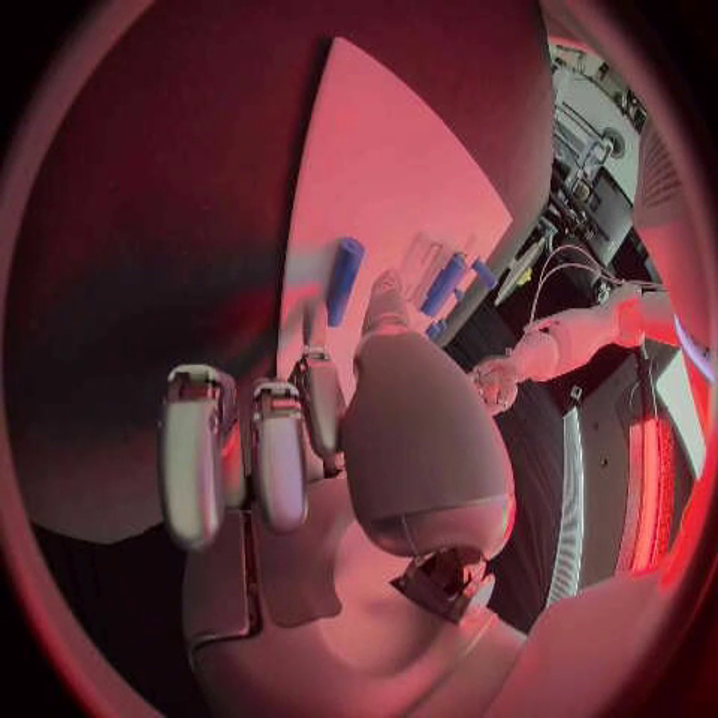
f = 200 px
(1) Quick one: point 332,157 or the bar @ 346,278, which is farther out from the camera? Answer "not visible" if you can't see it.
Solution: bar @ 346,278
